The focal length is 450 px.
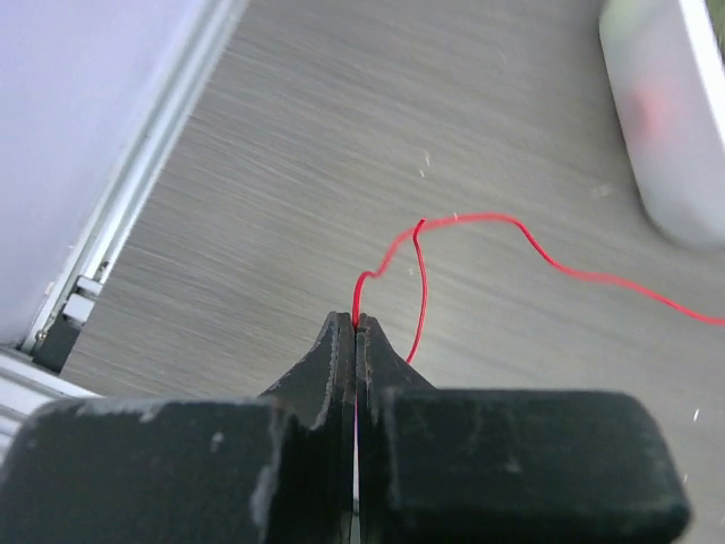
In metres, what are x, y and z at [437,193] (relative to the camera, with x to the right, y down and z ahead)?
(0.076, -0.083, 0.454)

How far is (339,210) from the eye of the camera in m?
0.447

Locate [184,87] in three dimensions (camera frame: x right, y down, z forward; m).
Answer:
(-0.190, -0.197, 0.466)

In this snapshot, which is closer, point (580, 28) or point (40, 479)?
point (40, 479)

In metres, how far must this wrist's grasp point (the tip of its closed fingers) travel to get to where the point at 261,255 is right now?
0.305

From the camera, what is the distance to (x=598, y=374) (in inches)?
17.04

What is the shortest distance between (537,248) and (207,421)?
45.8cm

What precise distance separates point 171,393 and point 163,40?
36.4cm

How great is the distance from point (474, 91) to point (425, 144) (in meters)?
0.083

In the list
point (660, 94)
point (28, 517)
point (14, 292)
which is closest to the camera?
point (28, 517)

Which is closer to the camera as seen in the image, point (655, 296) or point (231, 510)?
point (231, 510)

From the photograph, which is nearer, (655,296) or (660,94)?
(660,94)

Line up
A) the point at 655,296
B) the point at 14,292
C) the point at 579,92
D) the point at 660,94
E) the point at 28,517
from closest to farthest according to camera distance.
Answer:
1. the point at 28,517
2. the point at 660,94
3. the point at 14,292
4. the point at 655,296
5. the point at 579,92

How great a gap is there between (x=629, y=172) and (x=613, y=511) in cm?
52.6

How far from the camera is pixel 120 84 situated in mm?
433

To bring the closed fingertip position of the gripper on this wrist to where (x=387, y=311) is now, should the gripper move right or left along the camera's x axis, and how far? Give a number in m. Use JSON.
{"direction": "right", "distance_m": 0.027}

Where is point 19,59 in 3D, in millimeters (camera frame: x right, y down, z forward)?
(-256, -160, 328)

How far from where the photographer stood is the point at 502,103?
18.65 inches

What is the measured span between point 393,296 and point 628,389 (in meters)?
0.247

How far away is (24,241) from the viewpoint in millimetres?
398

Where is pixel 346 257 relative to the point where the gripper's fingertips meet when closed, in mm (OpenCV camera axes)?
(-14, -35, 290)

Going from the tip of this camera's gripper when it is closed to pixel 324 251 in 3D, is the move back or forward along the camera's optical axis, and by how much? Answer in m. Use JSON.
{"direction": "forward", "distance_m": 0.290}

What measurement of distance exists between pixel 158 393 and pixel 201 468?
432 mm

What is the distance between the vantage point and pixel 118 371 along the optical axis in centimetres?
41.3

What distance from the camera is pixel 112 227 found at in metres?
0.439

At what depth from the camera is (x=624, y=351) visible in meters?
0.437

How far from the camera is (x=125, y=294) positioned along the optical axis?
0.424 metres
